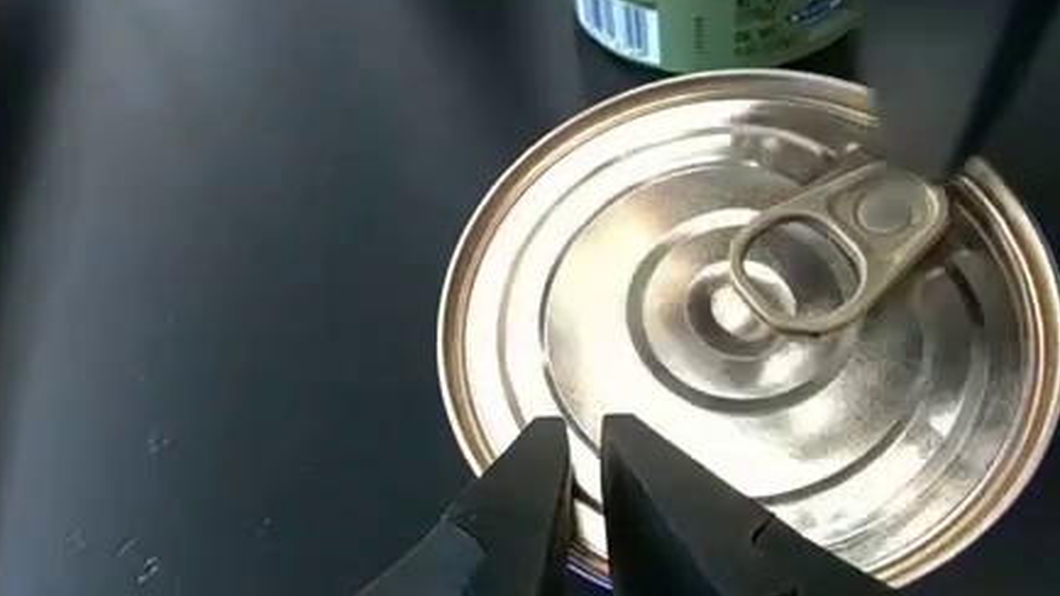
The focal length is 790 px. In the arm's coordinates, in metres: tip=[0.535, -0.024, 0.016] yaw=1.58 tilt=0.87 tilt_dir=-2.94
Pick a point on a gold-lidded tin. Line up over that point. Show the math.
Gold-lidded tin: at (875, 423)
Spot straight below the gripper: (604, 483)
Offset right in the image ≈ 0.037 m
Offset up in the image ≈ 0.003 m
Image right, in the arm's axes = (cos(yaw), sin(yaw)) = (cos(1.58), sin(1.58)) = (-0.009, 1.000)
Image up, in the arm's axes = (-sin(yaw), cos(yaw)) = (-1.000, -0.009)
Move = offset right × image right + offset up × image up = 0.037 × (-0.009, 1.000) + 0.003 × (-1.000, -0.009) = (-0.003, 0.037) m
New position = tip + move = (0.535, -0.024) + (-0.003, 0.037) = (0.532, 0.013) m
Length of the move = √((-0.003)² + 0.037²) = 0.037 m
Lined up already (within 0.02 m)? 0.037 ≥ 0.02, so no
